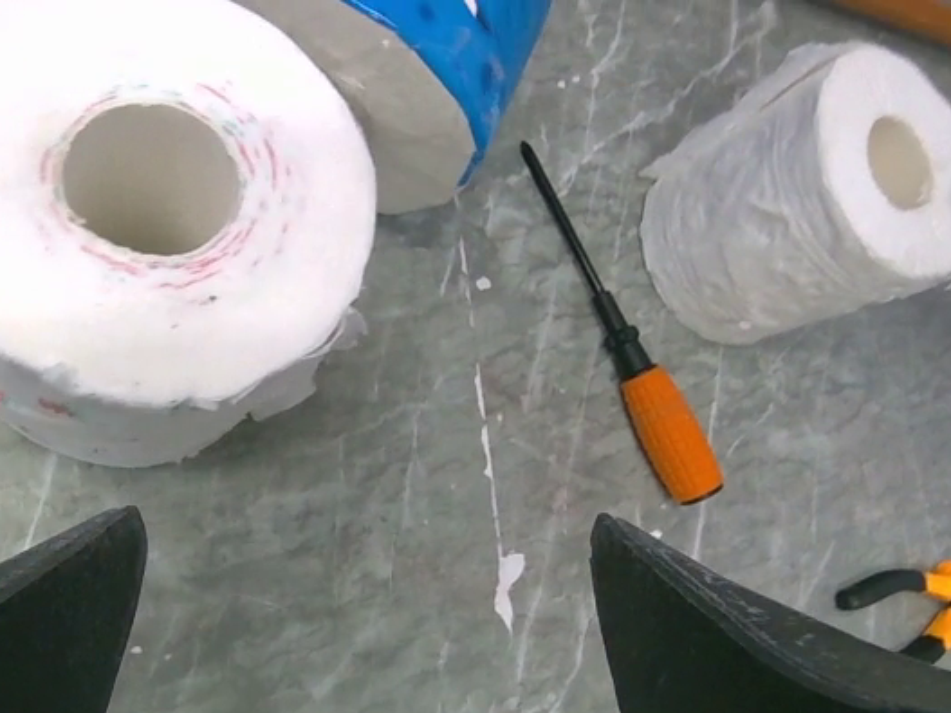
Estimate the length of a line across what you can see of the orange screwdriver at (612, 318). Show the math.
Real size: about 18.5 cm
Edge pixels: (525, 144), (702, 499)
Size in the image = sqrt((702 - 525)^2 + (499 - 144)^2) = 397 px
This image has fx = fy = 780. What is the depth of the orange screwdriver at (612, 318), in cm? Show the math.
Distance from the camera = focal length * real size / size in the image = 780 * 18.5 / 397 = 36.3 cm
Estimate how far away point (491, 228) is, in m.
0.36
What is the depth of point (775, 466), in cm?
40.5
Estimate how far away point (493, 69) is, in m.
0.25
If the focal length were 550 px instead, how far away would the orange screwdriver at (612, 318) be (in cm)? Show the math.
Distance from the camera = focal length * real size / size in the image = 550 * 18.5 / 397 = 25.6 cm
